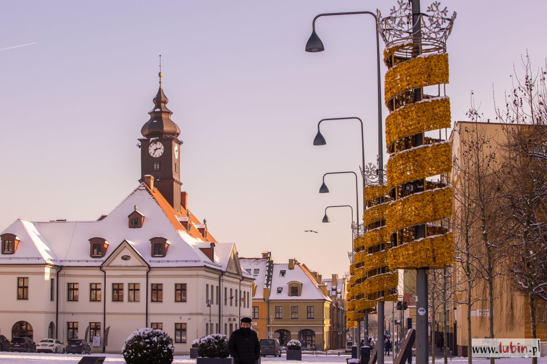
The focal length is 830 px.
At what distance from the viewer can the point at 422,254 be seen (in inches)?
574

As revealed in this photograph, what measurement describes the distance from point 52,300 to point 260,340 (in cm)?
1901

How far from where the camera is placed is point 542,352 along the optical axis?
48.9 meters

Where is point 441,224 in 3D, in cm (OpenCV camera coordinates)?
(302, 77, 1487)

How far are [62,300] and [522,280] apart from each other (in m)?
52.2

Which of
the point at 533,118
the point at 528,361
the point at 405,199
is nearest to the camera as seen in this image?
the point at 405,199

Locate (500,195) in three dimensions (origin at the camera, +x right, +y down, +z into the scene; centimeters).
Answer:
(780, 46, 2834)

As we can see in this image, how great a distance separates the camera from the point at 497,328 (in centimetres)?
5097

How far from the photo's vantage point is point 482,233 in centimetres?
3238

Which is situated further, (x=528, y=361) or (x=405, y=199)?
(x=528, y=361)

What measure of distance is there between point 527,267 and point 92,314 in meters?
53.4

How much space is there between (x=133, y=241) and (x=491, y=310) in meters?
50.6

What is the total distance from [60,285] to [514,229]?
5248cm

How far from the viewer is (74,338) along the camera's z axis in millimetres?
69000

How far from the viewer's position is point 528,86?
26.4 meters

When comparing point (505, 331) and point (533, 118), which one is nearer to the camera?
point (533, 118)

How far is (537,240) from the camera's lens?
84.8 ft

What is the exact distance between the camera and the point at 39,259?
234ft

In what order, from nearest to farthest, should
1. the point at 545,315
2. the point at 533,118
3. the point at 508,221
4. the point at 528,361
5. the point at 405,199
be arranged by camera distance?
the point at 405,199 < the point at 533,118 < the point at 508,221 < the point at 545,315 < the point at 528,361

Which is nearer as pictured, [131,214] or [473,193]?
[473,193]

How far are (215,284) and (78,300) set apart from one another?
12592mm

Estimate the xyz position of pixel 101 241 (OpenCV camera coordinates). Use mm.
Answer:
(-15605, 5395, 74875)

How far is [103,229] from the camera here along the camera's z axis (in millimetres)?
77938
